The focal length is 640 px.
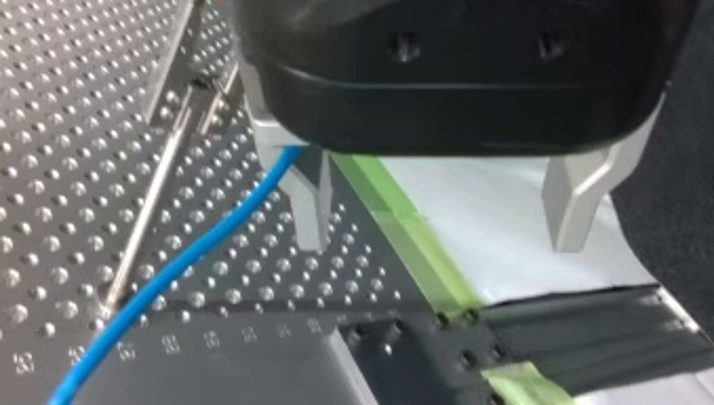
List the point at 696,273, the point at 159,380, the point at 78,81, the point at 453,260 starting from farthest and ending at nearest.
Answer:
1. the point at 696,273
2. the point at 453,260
3. the point at 78,81
4. the point at 159,380

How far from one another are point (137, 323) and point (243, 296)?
0.059 m

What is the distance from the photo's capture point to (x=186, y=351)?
301mm

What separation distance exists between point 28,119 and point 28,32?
0.324ft

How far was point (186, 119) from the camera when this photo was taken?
0.801ft

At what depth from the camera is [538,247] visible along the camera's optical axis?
55.3cm

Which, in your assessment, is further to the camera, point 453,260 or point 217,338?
point 453,260

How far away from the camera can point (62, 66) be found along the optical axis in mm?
427

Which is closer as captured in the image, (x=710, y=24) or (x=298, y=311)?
(x=298, y=311)

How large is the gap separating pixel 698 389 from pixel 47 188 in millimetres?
483

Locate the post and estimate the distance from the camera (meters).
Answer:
(144, 211), 0.269 meters

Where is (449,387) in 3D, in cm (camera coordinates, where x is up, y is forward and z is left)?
(-10.4, 36.0, -5.2)

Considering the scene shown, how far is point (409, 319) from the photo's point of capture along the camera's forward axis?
39.1 cm

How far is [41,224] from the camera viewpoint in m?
0.319

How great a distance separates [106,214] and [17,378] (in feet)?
0.354

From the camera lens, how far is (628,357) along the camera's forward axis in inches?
19.51

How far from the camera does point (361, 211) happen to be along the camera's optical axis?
459mm

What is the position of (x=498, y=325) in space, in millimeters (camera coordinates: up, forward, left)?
(-86, 440, -98)
